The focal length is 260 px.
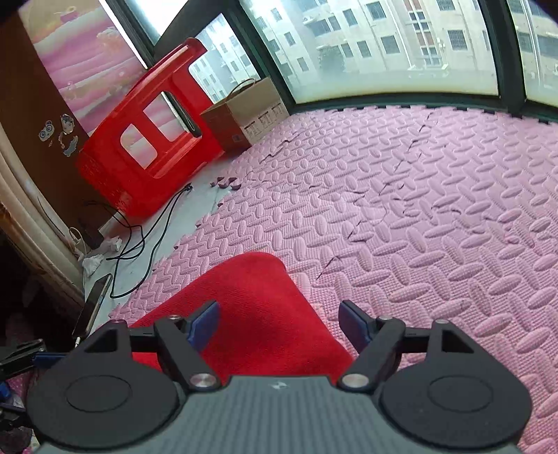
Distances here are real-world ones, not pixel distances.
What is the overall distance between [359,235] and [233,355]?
0.581 ft

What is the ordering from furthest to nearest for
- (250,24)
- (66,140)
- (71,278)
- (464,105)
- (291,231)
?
(66,140) > (71,278) > (250,24) > (464,105) > (291,231)

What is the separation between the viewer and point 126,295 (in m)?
0.40

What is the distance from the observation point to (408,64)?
1.275ft

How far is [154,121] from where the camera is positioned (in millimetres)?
957

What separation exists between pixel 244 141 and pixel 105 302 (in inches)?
19.75

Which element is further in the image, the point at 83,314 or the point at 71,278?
the point at 71,278

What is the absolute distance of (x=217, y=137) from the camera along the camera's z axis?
2.255ft

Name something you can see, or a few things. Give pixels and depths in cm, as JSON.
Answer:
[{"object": "cardboard box", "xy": [244, 115], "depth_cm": 59.1}, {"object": "red plastic stool", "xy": [150, 140], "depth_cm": 87.0}, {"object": "pink foam puzzle mat", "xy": [436, 217], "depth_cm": 22.3}]

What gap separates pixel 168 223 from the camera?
0.54 m

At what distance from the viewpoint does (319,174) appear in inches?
14.65

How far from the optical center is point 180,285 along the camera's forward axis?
33.5 cm

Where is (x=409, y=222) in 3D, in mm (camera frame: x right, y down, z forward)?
(130, -20, 233)

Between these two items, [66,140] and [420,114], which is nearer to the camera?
[420,114]

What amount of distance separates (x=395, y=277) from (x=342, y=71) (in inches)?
21.29

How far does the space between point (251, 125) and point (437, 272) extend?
0.57 meters

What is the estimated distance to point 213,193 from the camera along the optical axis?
21.11 inches

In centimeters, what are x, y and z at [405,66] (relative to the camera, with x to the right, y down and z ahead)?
(26.3, -36.1, 39.8)
